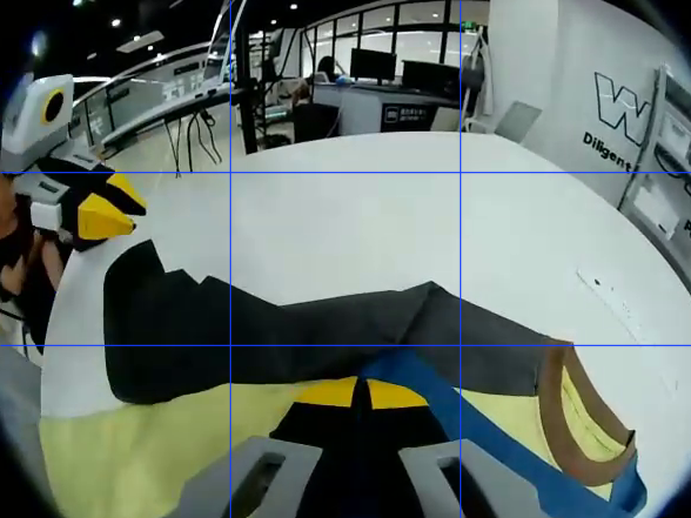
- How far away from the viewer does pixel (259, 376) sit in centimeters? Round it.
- Roughly 11 cm from the viewpoint.
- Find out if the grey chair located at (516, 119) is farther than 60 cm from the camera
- Yes.
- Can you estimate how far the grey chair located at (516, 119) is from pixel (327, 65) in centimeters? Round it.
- Around 233 cm.
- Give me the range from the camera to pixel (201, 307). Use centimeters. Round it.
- 14 cm.
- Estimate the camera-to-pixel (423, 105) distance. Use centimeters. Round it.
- Looks like 174 cm.
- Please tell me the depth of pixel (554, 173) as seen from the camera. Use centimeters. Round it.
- I'd say 46 cm.
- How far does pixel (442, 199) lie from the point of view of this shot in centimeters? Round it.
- Its depth is about 27 cm.
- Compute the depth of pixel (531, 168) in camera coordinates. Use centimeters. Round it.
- Depth: 44 cm.
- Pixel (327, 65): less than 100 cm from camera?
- No.
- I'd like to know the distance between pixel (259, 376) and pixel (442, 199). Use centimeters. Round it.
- About 26 cm.
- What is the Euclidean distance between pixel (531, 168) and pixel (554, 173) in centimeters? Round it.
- I get 12 cm.
